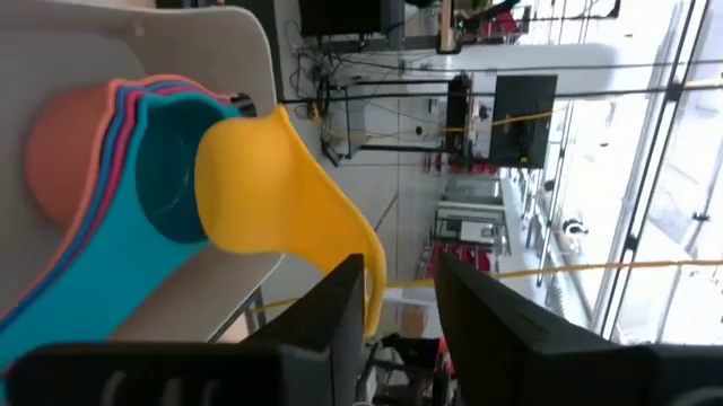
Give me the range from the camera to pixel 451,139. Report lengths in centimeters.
253.0 centimeters

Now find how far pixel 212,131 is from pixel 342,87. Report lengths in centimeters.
255.4 centimeters

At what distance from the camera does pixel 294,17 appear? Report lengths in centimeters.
201.1 centimeters

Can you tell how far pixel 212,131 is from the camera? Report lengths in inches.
5.7 inches

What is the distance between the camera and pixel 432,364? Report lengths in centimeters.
400.1 centimeters

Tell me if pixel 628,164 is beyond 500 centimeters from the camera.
No

